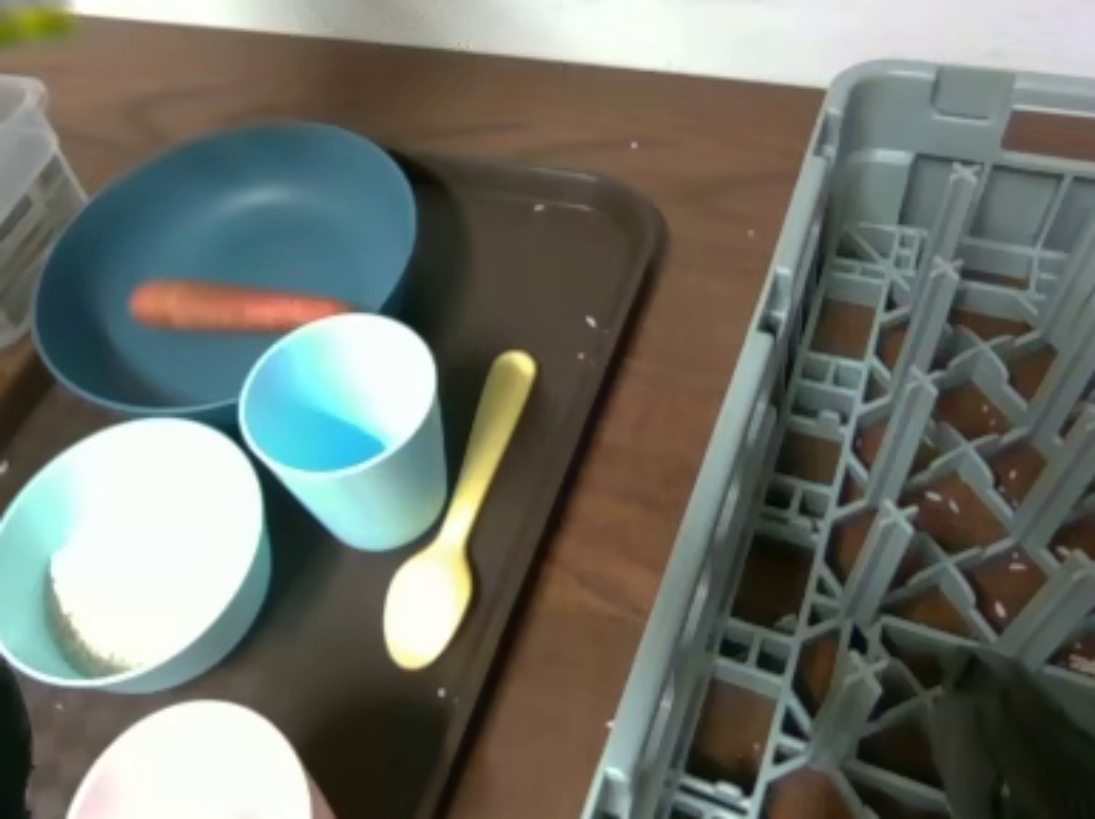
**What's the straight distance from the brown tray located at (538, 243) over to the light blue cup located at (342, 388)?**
16.4 cm

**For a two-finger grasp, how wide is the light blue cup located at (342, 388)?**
9.6 cm

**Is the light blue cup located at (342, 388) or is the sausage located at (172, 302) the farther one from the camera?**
the sausage

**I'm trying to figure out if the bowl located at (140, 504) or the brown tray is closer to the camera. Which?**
the bowl

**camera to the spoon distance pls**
38.3 cm

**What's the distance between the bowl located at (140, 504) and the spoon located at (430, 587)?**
13.9 cm

